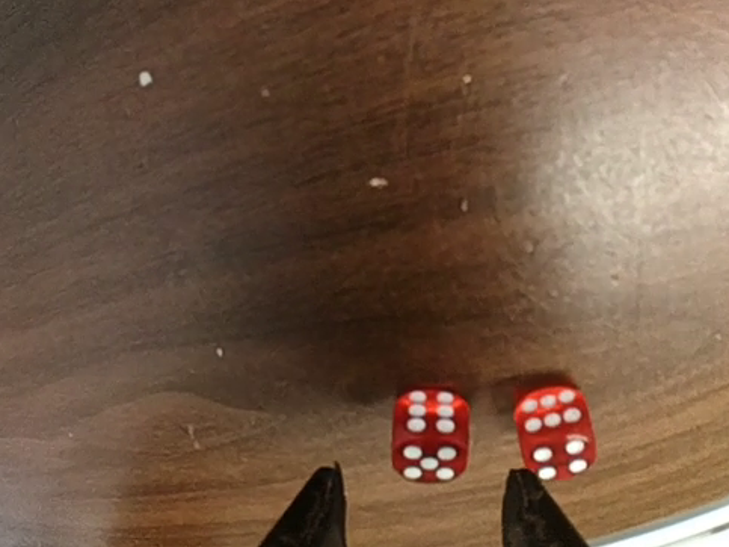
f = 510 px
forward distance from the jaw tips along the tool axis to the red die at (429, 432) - 0.010 m
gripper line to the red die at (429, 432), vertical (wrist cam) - 0.008 m up
